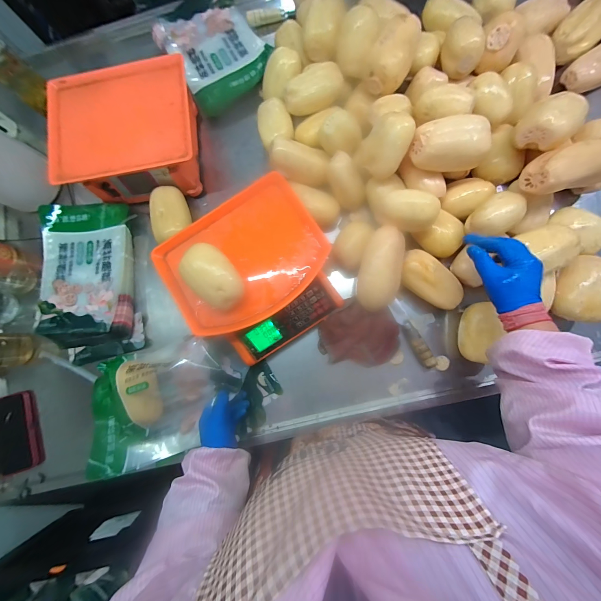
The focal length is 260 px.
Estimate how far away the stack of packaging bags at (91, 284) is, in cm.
61.5
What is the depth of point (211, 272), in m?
0.42
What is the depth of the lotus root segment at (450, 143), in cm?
46.7
